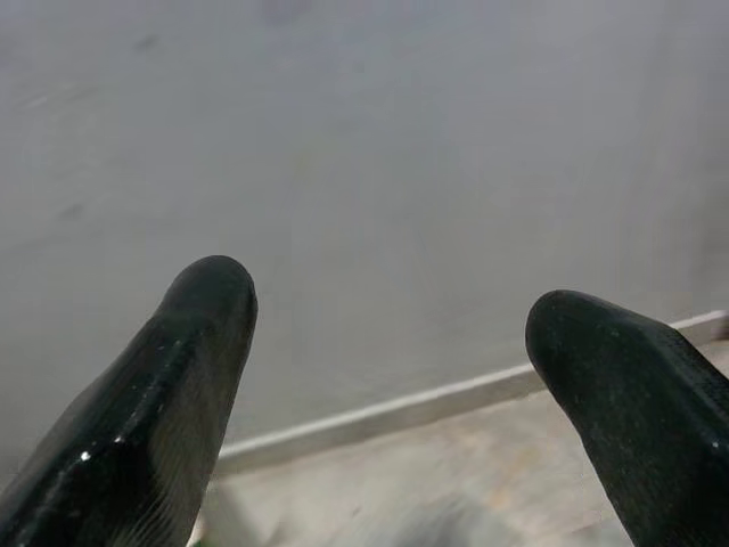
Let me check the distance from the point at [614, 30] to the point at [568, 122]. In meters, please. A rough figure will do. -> 0.15 meters
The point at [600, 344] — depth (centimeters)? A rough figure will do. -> 8 centimeters
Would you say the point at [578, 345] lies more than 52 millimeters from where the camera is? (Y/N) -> Y
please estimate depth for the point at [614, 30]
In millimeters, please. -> 710 millimeters
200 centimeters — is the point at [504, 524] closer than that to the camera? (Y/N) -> Y
